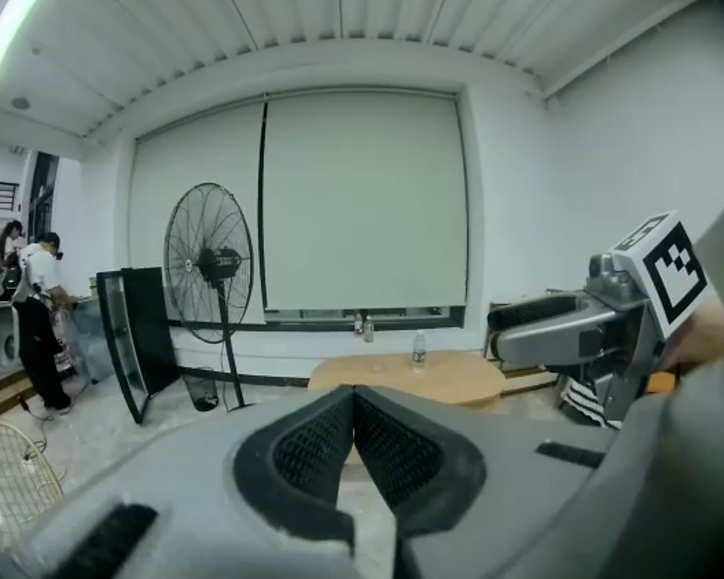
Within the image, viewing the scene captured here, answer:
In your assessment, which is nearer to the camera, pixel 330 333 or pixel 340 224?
pixel 340 224

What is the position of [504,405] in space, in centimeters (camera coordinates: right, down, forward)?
(107.3, 86.5, 127.8)

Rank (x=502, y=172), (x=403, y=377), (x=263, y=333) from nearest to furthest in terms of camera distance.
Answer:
(x=403, y=377), (x=502, y=172), (x=263, y=333)

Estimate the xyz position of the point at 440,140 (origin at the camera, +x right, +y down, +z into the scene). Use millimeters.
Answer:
(699, -1296, 1532)

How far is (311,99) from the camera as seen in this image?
141.1 centimetres

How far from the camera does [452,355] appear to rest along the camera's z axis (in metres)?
1.22

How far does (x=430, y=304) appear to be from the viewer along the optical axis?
1.75m

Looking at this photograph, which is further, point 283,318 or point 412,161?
point 283,318

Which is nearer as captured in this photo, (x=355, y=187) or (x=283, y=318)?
(x=355, y=187)

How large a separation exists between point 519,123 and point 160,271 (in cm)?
348.4

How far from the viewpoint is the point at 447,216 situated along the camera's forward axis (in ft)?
5.38

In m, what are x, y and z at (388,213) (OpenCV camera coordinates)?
(0.214, -0.611, 1.613)

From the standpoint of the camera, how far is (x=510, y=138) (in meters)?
1.35

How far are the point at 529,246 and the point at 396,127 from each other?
1.53 m

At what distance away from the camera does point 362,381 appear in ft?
3.24

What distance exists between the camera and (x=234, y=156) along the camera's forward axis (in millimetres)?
1458

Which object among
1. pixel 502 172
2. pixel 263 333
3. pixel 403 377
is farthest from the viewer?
pixel 263 333

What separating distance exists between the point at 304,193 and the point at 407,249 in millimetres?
960

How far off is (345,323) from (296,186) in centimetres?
126.8

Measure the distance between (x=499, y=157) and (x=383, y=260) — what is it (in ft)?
4.34

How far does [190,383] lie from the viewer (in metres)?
1.20

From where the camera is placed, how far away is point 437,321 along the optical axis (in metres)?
1.98

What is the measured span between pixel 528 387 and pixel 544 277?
965 mm
